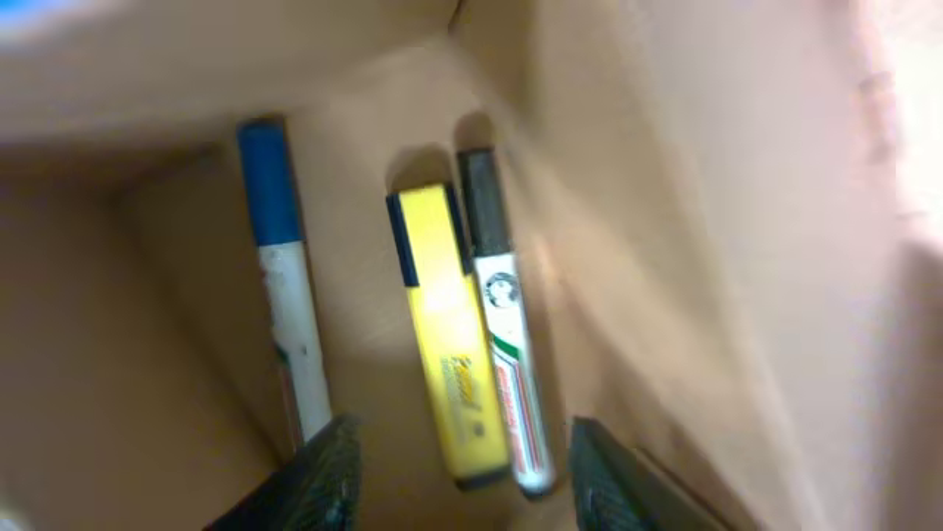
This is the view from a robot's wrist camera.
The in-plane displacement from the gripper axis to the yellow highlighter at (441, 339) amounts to 10 millimetres left and 27 millimetres down.
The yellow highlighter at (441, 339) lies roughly 82 millimetres from the fingertips.
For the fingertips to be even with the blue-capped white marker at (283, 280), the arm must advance 74 millimetres.
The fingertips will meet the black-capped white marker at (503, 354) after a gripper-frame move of 13 millimetres right, 35 millimetres down and 79 millimetres forward.
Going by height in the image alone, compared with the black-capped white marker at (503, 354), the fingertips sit lower.
